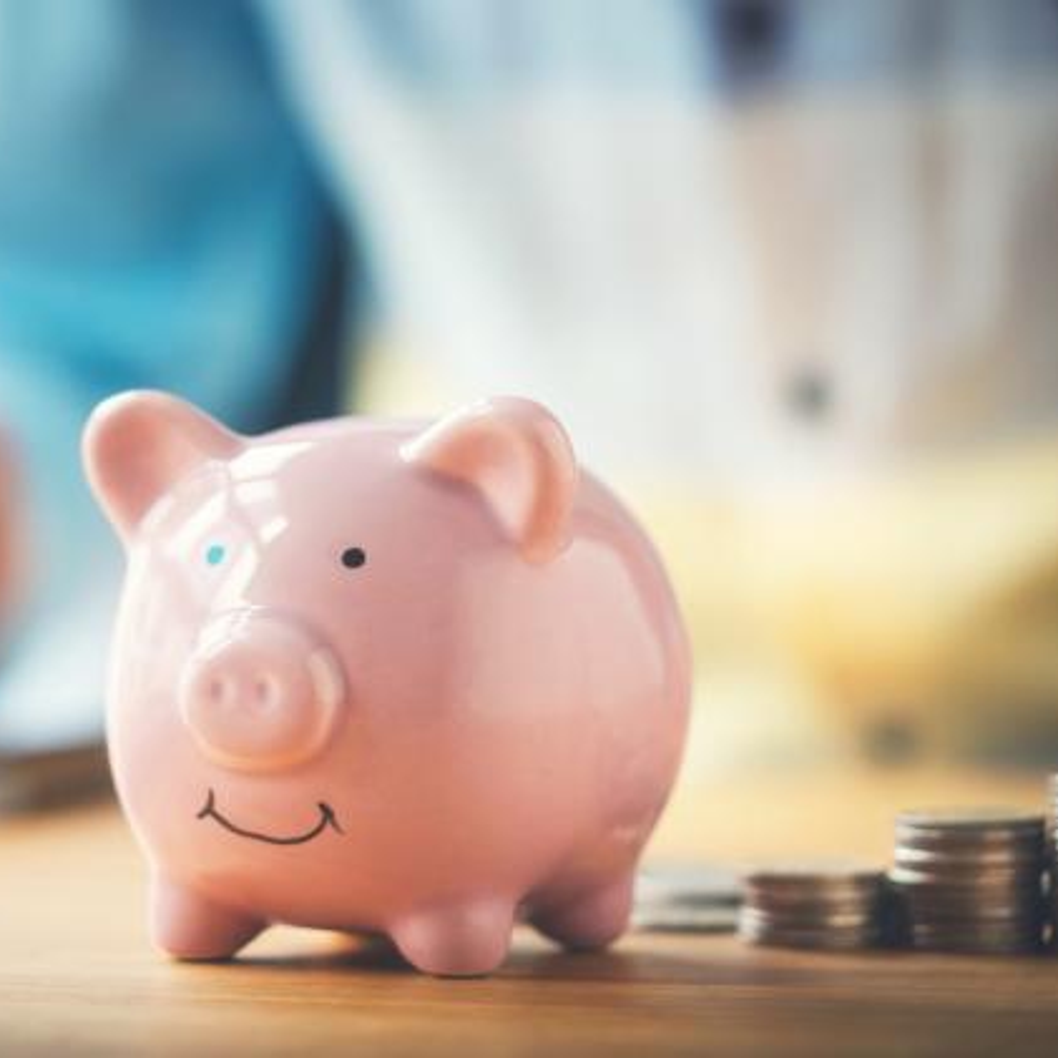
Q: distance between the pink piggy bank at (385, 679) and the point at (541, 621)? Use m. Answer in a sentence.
It comes to 0.027 m.

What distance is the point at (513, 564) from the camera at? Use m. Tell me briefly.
Roughly 0.538 m from the viewpoint.

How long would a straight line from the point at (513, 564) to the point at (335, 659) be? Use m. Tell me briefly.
0.032 m or so.

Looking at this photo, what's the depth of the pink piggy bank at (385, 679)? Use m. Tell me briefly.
0.528 m.

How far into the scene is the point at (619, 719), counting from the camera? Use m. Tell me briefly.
About 0.545 m.

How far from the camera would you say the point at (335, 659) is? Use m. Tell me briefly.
0.528 m or so.

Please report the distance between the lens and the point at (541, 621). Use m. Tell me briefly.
Depth: 0.537 m.

